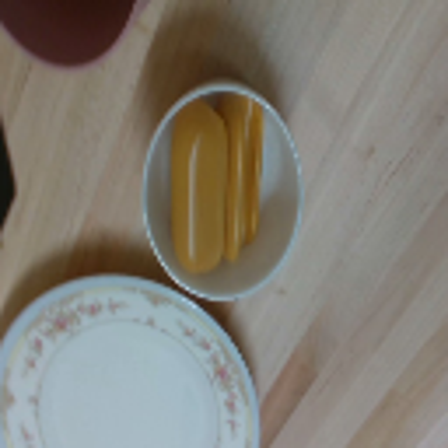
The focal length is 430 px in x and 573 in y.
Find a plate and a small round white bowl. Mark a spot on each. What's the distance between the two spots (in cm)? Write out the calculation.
Plate: pixel (99, 362), depth: about 38.0 cm
Small round white bowl: pixel (281, 190), depth: about 32.5 cm
Offset in the image plane: about 18.7 cm
Depth offset = 38.0 - 32.5 = 5.5 cm
Distance = sqrt(offset in the image plane^2 + depth offset^2) = sqrt(18.7^2 + 5.5^2) = 19.5 cm
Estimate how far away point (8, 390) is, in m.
0.374
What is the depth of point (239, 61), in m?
0.303
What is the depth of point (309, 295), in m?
0.379
